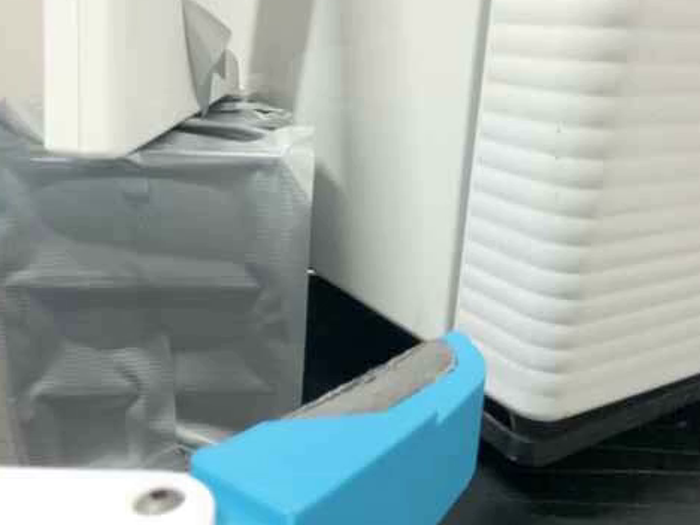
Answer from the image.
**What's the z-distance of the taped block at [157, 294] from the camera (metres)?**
0.196 metres.

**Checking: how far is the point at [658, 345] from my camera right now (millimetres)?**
195 millimetres.

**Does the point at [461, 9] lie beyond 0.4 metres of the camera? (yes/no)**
No.

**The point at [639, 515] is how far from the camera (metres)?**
0.206 metres.

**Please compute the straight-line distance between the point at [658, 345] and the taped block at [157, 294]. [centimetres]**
15.1 centimetres.

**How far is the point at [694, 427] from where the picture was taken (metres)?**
0.249 metres.

